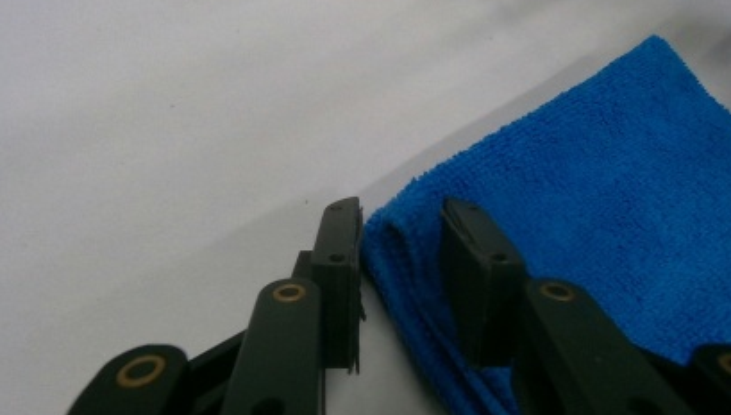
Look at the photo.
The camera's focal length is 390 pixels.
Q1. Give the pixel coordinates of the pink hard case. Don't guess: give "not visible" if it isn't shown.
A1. not visible

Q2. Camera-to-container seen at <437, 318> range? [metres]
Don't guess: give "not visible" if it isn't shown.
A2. not visible

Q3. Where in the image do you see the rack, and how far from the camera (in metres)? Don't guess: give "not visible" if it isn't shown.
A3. not visible

Q4. What's the distance from my viewpoint to the blue cloth seen at <608, 210>? [metres]
Don't guess: give "not visible" if it isn't shown.
A4. 0.113 m

